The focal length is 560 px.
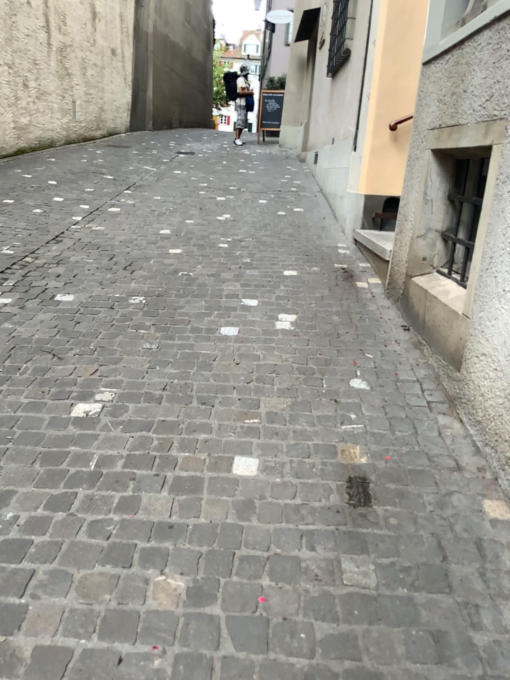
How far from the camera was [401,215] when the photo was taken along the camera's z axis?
3457mm

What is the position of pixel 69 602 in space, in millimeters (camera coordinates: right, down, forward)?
(-468, 685, 1422)

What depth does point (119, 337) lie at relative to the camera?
2945 millimetres

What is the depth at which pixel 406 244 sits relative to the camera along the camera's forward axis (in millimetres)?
3428

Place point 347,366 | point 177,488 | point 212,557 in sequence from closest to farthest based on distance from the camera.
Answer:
point 212,557 → point 177,488 → point 347,366

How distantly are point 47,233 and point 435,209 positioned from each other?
11.0 ft

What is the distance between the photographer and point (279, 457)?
6.68 ft

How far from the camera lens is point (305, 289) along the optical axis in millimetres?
3750

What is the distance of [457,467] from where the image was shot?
2.01 metres

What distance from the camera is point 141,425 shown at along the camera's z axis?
2.20 m

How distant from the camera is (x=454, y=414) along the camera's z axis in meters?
2.34

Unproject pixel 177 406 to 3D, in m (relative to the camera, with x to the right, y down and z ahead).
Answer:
(-0.32, 0.31, 2.34)

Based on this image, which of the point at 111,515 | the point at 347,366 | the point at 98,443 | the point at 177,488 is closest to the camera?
the point at 111,515

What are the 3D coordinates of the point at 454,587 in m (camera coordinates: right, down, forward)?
(0.54, 0.69, 1.52)

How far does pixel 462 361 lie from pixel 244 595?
1361 millimetres

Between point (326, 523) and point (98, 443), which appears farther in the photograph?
point (98, 443)

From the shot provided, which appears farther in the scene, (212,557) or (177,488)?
(177,488)

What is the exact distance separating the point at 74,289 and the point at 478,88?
2.56 meters

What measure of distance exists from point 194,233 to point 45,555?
12.2ft

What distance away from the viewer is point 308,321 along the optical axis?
3238 mm

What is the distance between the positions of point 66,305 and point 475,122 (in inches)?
94.2

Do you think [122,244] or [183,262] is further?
[122,244]

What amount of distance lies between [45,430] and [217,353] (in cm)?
95
